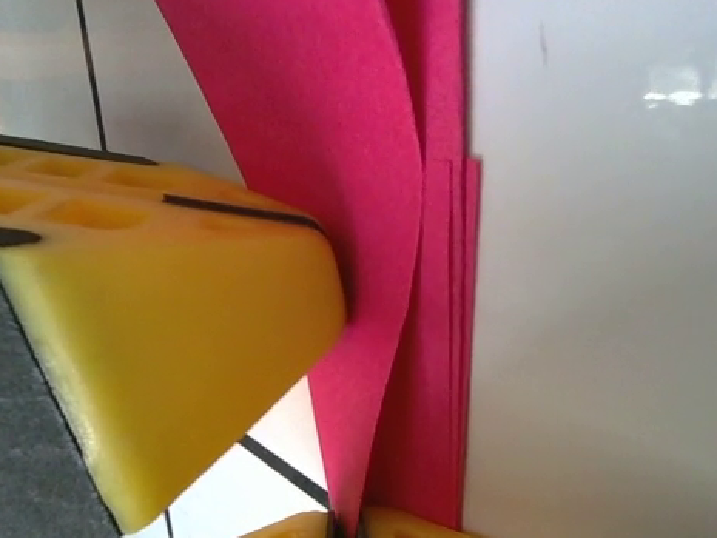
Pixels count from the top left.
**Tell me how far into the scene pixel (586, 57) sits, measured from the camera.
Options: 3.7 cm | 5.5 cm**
5.5 cm

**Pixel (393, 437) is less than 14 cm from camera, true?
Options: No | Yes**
Yes

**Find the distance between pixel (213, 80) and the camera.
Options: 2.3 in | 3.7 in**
3.7 in

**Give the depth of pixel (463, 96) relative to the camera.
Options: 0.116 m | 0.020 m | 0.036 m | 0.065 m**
0.065 m

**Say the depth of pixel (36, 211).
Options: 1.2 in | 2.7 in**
2.7 in

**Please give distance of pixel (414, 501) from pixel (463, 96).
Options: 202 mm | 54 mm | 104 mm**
54 mm

